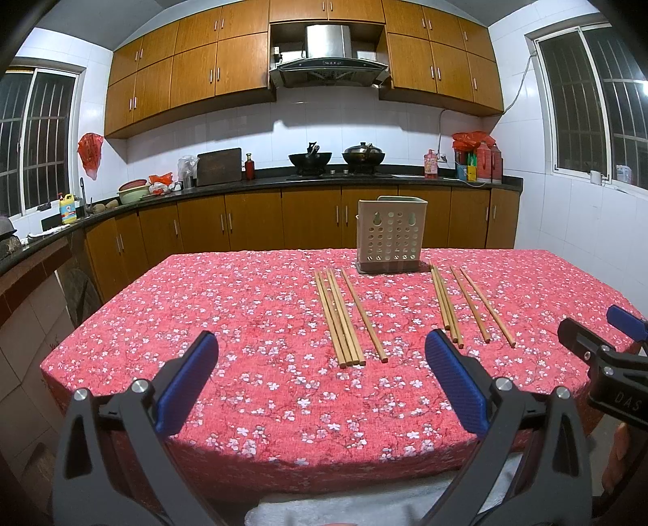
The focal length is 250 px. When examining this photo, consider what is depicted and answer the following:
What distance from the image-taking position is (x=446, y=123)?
6.108ft

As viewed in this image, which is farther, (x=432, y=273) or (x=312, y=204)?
(x=312, y=204)

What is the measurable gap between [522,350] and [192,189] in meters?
2.147

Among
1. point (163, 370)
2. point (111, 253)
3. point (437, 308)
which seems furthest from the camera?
point (111, 253)

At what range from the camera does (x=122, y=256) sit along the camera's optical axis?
1310mm

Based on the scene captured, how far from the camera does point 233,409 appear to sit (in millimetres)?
197

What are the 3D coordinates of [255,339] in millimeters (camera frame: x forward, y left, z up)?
(301, 87, -96)

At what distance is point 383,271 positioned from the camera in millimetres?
487

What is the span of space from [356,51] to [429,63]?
26.89 inches

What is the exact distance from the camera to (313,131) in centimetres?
188.0

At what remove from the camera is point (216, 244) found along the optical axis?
161.2 cm

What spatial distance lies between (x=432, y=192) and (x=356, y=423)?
1.667 meters

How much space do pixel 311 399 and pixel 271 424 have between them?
0.154 ft

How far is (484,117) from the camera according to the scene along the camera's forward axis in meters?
1.766

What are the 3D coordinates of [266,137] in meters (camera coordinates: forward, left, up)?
(1.877, 0.481, 1.074)

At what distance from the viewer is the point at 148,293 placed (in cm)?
41.1

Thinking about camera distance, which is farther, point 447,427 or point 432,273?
point 432,273
